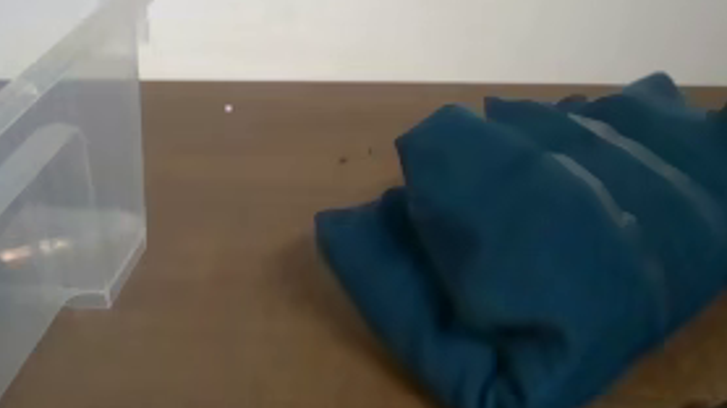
How wide is the blue garment near 581,210 from the gripper's point of view?
A) 242 millimeters
B) 112 millimeters
B)
